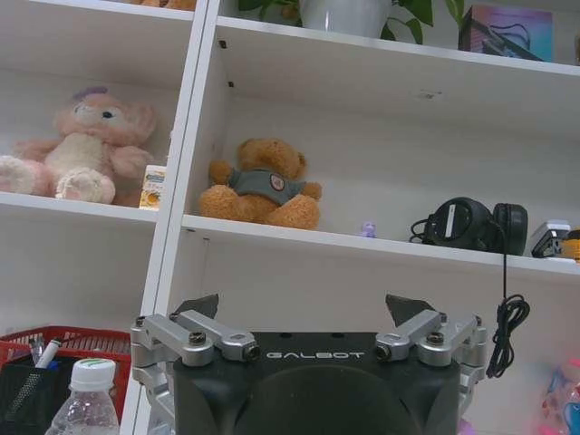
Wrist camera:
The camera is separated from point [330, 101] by 31.6in.
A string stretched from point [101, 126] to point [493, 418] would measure 39.4in.
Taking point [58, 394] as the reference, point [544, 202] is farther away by 12.5in.
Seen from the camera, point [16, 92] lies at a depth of 32.1in.
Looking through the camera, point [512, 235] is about 23.1in away.
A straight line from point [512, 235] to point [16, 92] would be 42.3in long.
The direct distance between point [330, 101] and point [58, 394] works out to 28.9in.
